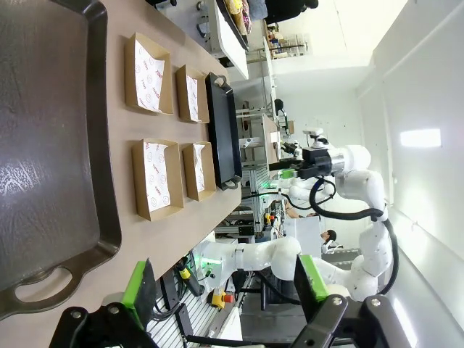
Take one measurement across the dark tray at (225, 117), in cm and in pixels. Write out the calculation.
Actual span ≈ 41.8 cm
Edge pixels: (217, 76), (229, 188)
Apparent span = √((229 - 217)² + (188 - 76)²) = 113 px
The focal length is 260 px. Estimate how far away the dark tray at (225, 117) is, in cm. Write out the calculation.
Distance = focal length · actual span / apparent span = 260 · 41.8 / 113 = 96.2 cm
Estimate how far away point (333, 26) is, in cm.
365.7
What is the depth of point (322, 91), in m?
4.374
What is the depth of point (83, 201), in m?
0.313
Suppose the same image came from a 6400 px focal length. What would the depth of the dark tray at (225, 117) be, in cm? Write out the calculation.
Distance = focal length · actual span / apparent span = 6400 · 41.8 / 113 = 2367.4 cm
